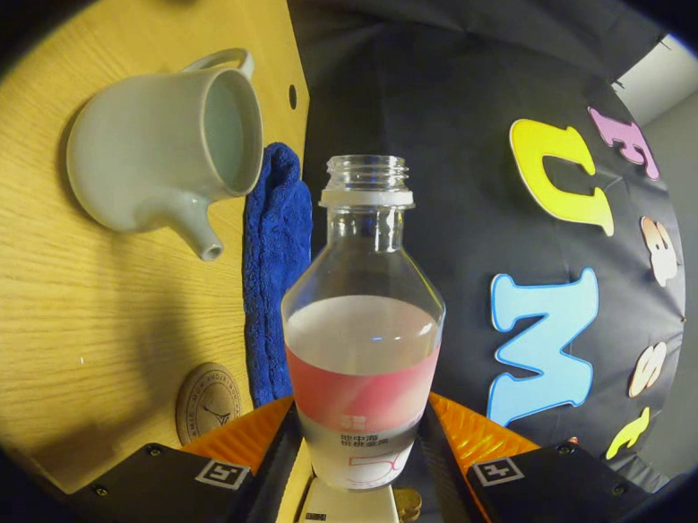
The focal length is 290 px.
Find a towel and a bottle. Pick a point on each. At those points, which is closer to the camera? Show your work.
Towel: at (278, 204), depth ≈ 25.9 cm
Bottle: at (361, 307), depth ≈ 7.9 cm
Comparison: 7.9 < 25.9
Closer: bottle
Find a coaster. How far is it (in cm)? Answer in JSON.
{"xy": [210, 392], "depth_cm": 14.4}
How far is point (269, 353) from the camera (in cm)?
23.1
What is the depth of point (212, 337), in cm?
17.1
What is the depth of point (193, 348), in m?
0.145
